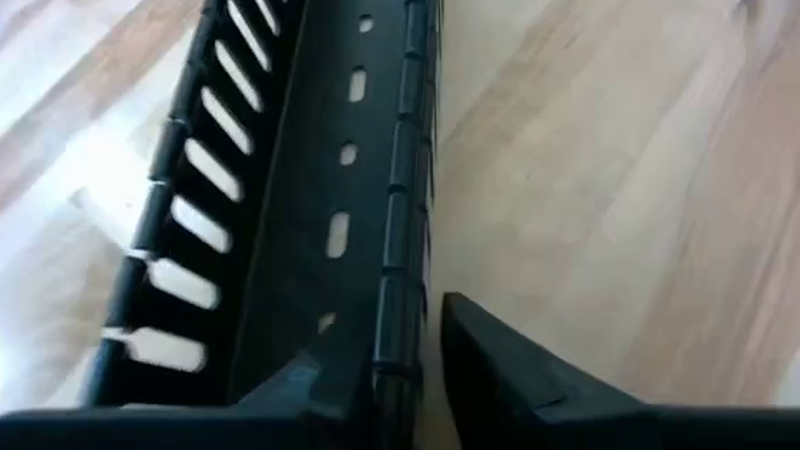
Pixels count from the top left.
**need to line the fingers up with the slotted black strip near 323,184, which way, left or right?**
Left

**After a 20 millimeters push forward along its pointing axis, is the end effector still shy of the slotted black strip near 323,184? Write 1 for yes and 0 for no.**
1

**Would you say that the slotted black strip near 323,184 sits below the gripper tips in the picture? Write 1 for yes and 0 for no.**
0

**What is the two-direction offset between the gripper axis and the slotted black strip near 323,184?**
24 millimeters left, 21 millimeters up

